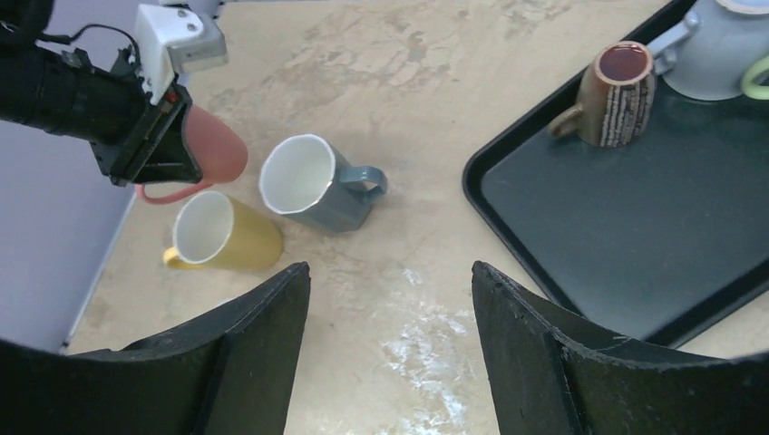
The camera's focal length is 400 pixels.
Looking through the camera, which side of the yellow mug seen at (x=233, y=233) does the brown lettered mug seen at (x=607, y=118) not sit on, left or right? -> left
In a horizontally flipped copy of this photo, is the brown lettered mug seen at (x=607, y=118) to the left or right of the yellow mug seen at (x=233, y=233)? -> left
Which way, left or right, should you tell someone standing in front of the camera and facing it to turn so the pink mug seen at (x=215, y=142) is straight ahead? -> right
